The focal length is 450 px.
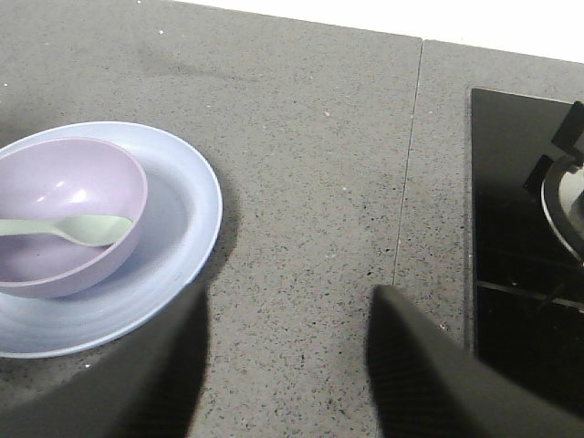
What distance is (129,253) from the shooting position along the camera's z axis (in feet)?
1.056

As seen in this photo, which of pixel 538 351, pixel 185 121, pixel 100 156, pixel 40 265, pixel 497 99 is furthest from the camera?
pixel 497 99

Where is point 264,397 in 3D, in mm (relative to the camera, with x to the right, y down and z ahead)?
(-17, 122, 285)

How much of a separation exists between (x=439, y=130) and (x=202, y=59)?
0.297 metres

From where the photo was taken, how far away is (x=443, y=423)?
7.1 cm

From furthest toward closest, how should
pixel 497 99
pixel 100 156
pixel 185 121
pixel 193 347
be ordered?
pixel 497 99 → pixel 185 121 → pixel 100 156 → pixel 193 347

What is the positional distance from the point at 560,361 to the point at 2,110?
0.566 meters

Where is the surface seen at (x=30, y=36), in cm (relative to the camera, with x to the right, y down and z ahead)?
(-34.6, -22.4, 60.2)

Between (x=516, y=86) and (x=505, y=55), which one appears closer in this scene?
(x=516, y=86)

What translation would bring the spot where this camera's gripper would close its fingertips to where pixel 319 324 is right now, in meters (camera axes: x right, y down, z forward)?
(0.020, 0.055, 0.199)

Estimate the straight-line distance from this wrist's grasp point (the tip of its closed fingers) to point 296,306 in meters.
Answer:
0.213

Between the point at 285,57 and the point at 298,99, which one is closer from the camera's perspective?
the point at 298,99

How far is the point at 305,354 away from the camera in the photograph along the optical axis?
0.304m

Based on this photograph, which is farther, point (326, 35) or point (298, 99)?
point (326, 35)

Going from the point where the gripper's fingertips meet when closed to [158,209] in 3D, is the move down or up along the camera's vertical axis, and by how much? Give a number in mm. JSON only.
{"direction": "up", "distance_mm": 26}

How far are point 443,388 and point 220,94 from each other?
0.475 metres

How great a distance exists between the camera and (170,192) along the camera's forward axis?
0.393 metres

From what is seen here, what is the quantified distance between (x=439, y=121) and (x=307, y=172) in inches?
6.45

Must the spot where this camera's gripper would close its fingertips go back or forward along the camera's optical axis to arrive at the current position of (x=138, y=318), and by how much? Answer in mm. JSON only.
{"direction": "forward", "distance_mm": 177}

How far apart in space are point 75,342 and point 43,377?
32 mm

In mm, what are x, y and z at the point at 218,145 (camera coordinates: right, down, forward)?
(-73, -59, 449)

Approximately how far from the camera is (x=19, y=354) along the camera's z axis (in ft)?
0.902

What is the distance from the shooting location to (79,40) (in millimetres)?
593

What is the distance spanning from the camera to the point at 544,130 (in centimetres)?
47.6

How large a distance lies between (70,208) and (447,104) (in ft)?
1.295

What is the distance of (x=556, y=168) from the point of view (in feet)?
1.409

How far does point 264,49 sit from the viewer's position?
0.576 meters
